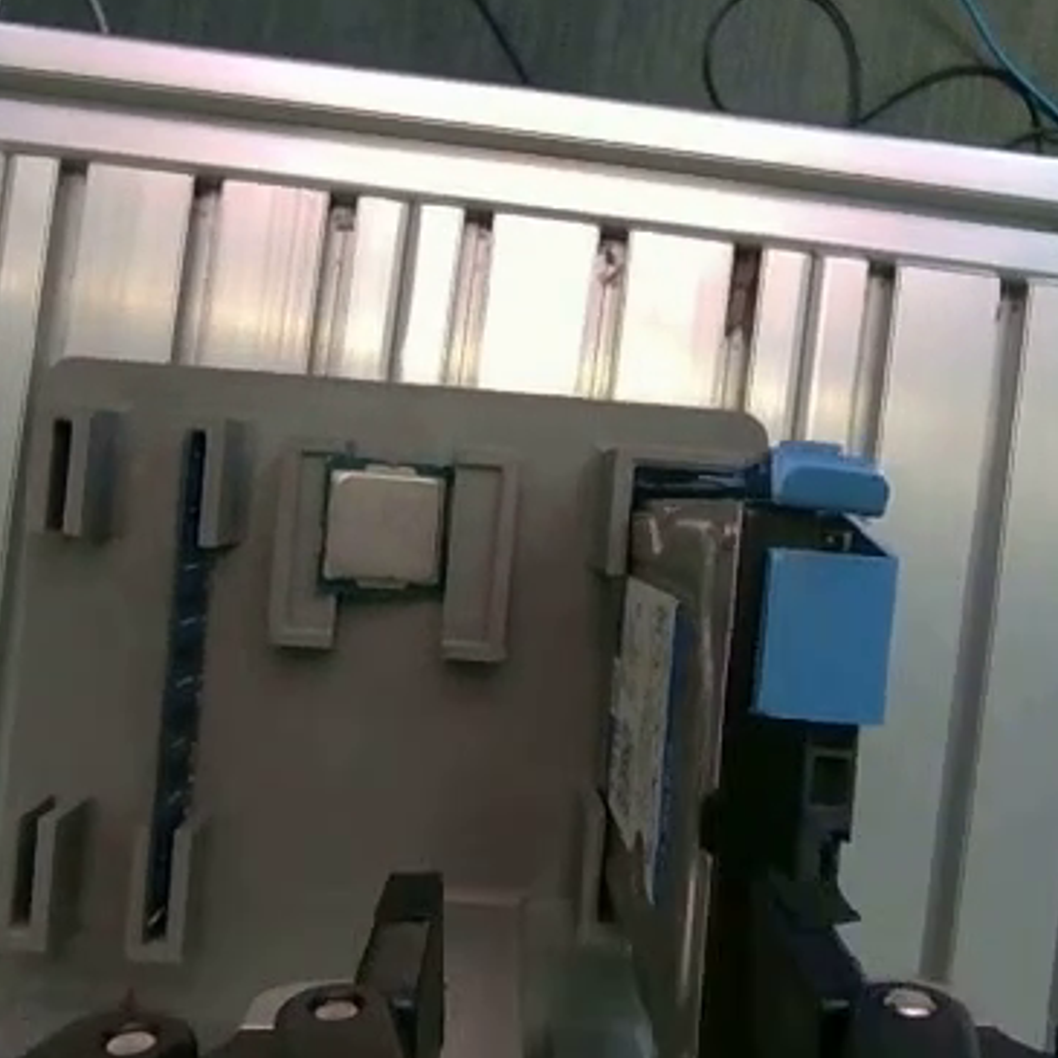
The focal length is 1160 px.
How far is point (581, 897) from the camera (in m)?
0.31
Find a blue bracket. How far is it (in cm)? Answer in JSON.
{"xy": [821, 610], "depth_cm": 17.7}
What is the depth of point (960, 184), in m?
0.34
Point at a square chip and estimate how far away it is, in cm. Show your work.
Pixel: (378, 526)
Edges: (324, 523), (443, 531)
Span in the image = sqrt((443 - 324)**2 + (531 - 523)**2) = 119 px
Actual span ~ 3.2 cm
Distance = focal length * actual span / span in the image = 1160 * 3.2 / 119 = 31.2 cm
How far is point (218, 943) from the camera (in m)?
0.32
